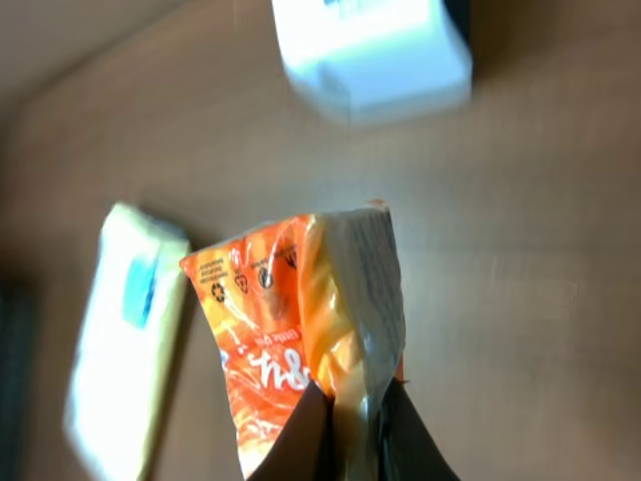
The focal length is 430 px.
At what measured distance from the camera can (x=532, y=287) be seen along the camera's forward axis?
187mm

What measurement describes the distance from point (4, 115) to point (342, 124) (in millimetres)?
696

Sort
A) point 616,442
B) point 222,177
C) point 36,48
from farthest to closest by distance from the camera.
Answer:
point 36,48 → point 222,177 → point 616,442

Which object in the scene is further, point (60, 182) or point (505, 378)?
point (60, 182)

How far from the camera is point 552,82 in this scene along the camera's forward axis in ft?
0.63

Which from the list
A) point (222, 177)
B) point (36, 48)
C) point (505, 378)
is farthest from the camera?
point (36, 48)

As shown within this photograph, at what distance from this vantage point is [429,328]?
216mm

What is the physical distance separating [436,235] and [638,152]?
9.5 centimetres

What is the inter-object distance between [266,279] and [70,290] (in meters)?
0.47

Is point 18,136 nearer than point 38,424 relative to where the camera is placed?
No

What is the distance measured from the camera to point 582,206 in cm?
17.8

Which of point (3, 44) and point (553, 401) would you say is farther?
point (3, 44)

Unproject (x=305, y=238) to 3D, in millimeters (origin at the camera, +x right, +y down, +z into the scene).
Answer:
(-3, 0, 88)

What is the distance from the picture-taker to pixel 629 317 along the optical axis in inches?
6.38

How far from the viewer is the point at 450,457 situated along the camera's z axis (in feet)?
0.66

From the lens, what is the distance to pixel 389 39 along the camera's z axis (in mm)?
188

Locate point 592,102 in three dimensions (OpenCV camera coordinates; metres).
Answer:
(0.119, -0.061, 0.180)

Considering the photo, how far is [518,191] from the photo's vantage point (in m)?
0.20

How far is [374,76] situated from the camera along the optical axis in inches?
8.43

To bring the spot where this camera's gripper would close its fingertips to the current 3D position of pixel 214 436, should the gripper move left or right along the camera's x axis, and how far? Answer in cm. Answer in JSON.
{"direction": "left", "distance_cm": 8.2}

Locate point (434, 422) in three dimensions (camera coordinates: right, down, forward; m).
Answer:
(0.056, 0.090, 0.209)

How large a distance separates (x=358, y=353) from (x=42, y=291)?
0.57 m

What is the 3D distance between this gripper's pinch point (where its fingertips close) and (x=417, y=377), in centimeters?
13.5

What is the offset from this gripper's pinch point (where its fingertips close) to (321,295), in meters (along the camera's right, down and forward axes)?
(-0.007, -0.024, -0.010)

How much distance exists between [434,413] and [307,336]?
15.1 cm

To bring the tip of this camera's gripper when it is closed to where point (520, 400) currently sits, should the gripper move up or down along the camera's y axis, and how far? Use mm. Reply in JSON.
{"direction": "down", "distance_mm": 36}

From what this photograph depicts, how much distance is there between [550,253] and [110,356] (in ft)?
1.12
